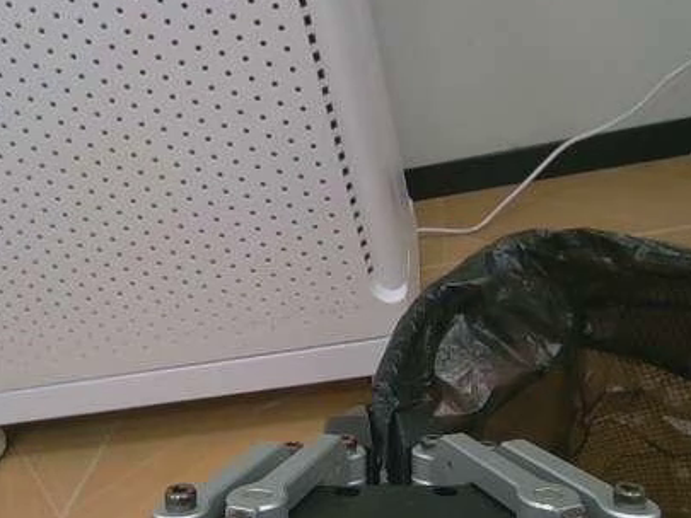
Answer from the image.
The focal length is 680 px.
I need to know which is nearer the camera, the white appliance at (91, 111) or the spot at (92, 375).
a: the spot at (92, 375) b: the white appliance at (91, 111)
Answer:
b
I need to know which is nearer the camera, the spot at (116, 77) or the spot at (53, 264).
a: the spot at (116, 77) b: the spot at (53, 264)
Answer:
a
I need to know which is nearer the camera, the spot at (98, 288) or the spot at (516, 72).
a: the spot at (516, 72) b: the spot at (98, 288)
Answer:
b
